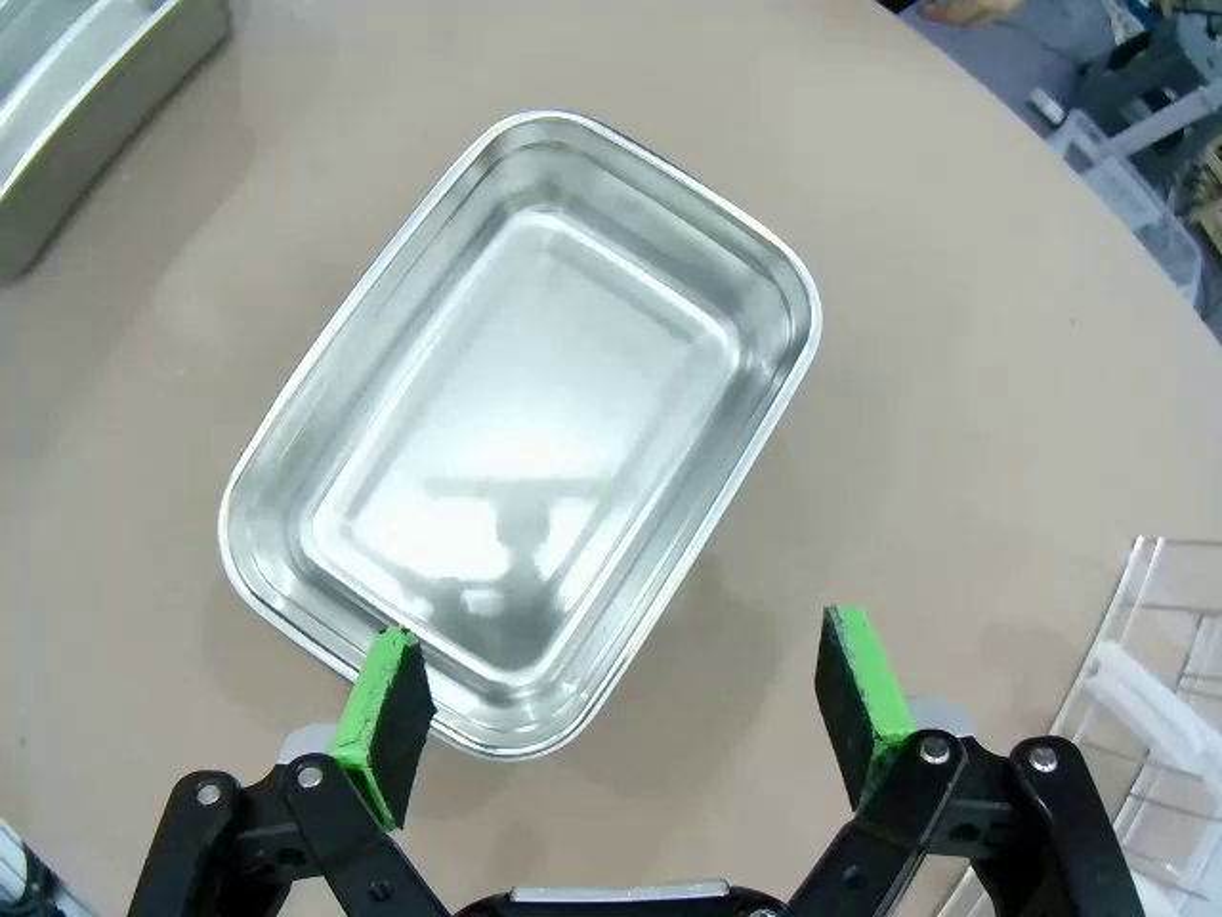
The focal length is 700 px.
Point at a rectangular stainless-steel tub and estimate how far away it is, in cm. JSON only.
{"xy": [524, 421], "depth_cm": 25.2}
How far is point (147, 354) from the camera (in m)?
0.234
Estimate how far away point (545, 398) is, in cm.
25.4
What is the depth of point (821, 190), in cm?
27.8
